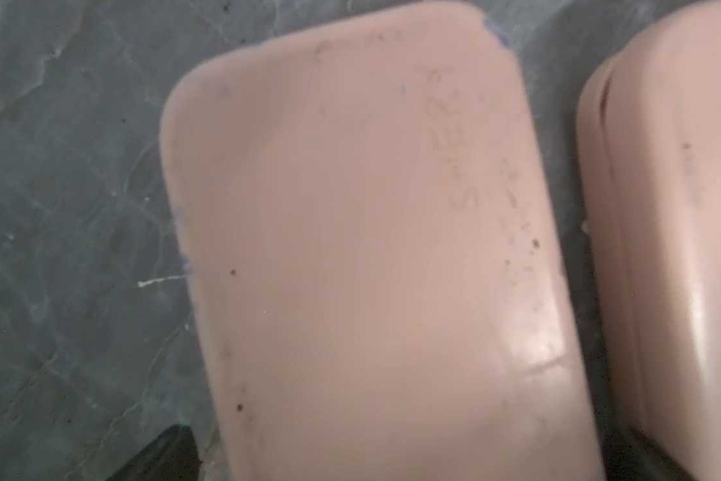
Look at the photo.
> The gripper needs to line up with the tan case seen at (352, 154); what side-to-side move does that take? Answer in a sentence.
The arm's lateral step to align the jaws with the tan case seen at (352, 154) is 0.9 cm to the left.
> The tan case seen at (352, 154) — how far ahead of the fingertips along the approach axis? Answer in a sentence.
Depth-wise, along the approach, the tan case seen at (352, 154) lies in front of the fingers by 1.1 cm.
